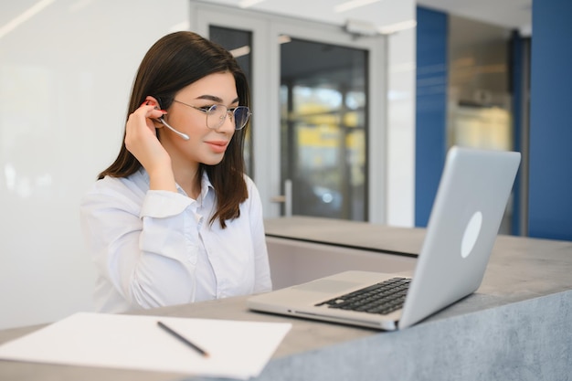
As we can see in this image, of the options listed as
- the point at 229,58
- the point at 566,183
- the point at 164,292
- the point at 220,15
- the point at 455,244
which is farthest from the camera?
the point at 220,15

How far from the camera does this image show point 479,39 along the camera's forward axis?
630 cm

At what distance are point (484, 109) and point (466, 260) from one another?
19.3 feet

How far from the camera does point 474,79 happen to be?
634cm

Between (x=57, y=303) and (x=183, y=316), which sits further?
(x=57, y=303)

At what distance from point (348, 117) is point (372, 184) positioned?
0.58 metres

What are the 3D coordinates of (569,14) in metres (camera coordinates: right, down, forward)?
(1.04, -0.65, 2.17)

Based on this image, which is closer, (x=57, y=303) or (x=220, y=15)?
(x=57, y=303)

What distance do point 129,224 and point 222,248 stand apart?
0.28 meters

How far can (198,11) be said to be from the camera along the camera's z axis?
12.2 feet

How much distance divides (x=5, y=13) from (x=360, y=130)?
2.72m

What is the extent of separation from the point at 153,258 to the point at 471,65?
18.5ft

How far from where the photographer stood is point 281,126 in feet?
13.9

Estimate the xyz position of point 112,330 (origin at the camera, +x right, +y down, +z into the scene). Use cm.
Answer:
(-26, 21, 88)

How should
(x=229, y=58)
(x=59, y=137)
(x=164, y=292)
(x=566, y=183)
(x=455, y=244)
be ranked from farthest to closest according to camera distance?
(x=59, y=137) > (x=566, y=183) > (x=229, y=58) > (x=164, y=292) > (x=455, y=244)

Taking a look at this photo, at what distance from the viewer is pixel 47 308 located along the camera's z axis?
3182 mm

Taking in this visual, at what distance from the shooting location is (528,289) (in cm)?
124

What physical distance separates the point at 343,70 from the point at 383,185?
100 centimetres

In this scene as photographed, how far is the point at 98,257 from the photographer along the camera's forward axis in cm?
149

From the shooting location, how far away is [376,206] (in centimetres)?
484

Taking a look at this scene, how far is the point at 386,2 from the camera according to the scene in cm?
470

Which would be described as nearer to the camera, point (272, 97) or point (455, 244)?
point (455, 244)

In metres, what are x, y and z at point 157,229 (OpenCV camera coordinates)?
(-0.30, 0.09, 1.38)
